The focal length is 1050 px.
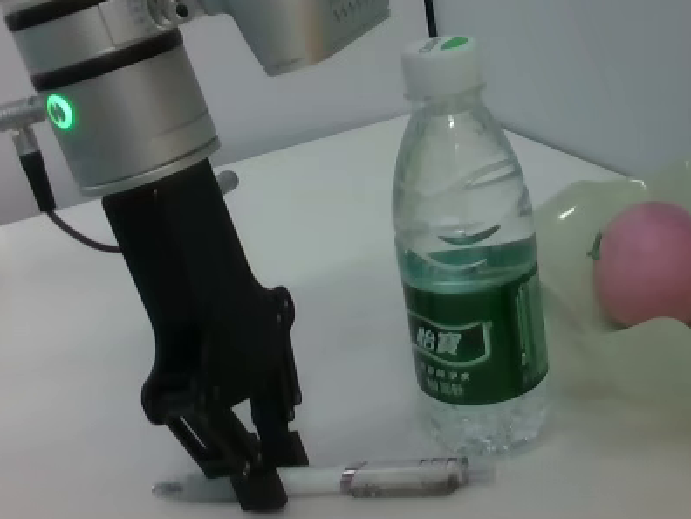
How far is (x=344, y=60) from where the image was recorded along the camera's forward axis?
3.107 ft

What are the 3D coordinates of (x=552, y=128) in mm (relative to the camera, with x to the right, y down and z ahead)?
(165, -104, 830)

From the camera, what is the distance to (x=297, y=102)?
949mm

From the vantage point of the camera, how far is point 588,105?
76.8 centimetres

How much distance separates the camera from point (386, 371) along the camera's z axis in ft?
1.812

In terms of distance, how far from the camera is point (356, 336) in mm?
593

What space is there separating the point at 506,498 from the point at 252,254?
0.336 m

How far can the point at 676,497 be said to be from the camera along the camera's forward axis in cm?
42.1

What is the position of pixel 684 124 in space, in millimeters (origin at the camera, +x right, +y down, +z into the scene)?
(219, -87, 669)

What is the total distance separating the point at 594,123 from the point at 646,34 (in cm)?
10.7

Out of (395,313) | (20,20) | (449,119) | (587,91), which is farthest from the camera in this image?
(587,91)

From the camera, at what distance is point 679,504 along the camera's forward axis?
0.417 m

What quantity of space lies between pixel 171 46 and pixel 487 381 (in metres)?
0.191

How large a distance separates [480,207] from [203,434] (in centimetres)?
14.3

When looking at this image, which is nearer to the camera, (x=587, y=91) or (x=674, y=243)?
(x=674, y=243)

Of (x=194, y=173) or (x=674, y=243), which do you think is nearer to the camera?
(x=194, y=173)

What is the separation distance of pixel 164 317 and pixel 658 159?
0.419 m

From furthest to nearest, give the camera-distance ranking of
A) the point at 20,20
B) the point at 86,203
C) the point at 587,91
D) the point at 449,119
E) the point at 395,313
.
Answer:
the point at 86,203, the point at 587,91, the point at 395,313, the point at 449,119, the point at 20,20

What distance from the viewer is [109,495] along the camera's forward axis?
1.614 feet

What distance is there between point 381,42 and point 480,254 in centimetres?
55.4

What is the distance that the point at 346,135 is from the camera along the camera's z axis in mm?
952

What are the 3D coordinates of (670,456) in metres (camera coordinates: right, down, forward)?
(0.138, 0.083, 0.445)
